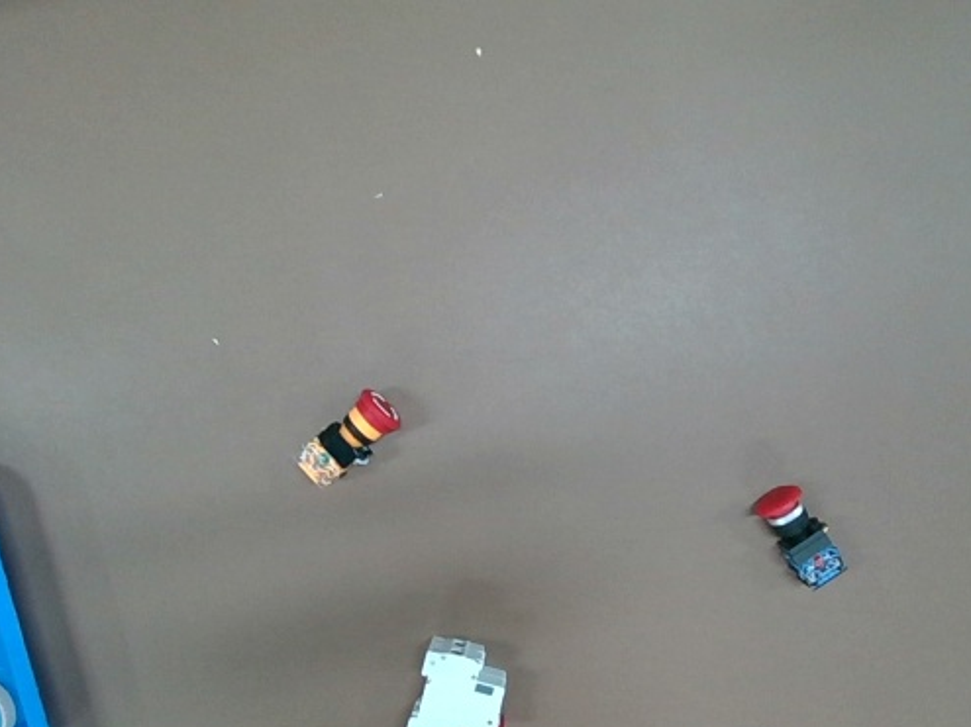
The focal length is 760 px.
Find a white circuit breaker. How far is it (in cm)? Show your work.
Location: (456, 694)
Endpoints: (424, 687), (505, 708)
Span in the image = sqrt((505 - 424)**2 + (708 - 687)**2) = 84 px
Real span ~ 6.5 cm
Depth = focal length * real span / span in the image = 760 * 6.5 / 84 = 58.8 cm
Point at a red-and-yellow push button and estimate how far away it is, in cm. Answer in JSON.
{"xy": [346, 437], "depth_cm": 56.3}
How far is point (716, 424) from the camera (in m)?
0.595
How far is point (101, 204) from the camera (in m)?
0.561
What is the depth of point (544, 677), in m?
0.621
